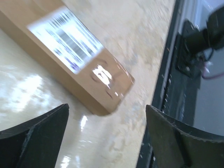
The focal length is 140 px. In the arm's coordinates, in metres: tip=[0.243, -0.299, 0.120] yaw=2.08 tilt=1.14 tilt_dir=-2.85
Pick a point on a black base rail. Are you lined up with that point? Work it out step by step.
Black base rail: at (182, 70)
Going straight down, the gripper lands at: (82, 112)
Error right in the image ~ 0.275 m
Error up in the image ~ 0.126 m
Image right, in the arm's axes = (cos(yaw), sin(yaw)) = (cos(2.08), sin(2.08)) = (-0.487, 0.873)
Image up, in the arm's axes = (-sin(yaw), cos(yaw)) = (-0.873, -0.487)
Move = error right * image right + error up * image up = 0.275 * (-0.487, 0.873) + 0.126 * (-0.873, -0.487) = (-0.244, 0.179) m
Goal = tip + move = (0.243, -0.299) + (-0.244, 0.179) = (-0.001, -0.120) m
Distance to move = sqrt((-0.244)**2 + 0.179**2) = 0.303 m
Lined up (within 0.02 m)? 0.303 >= 0.02, so no
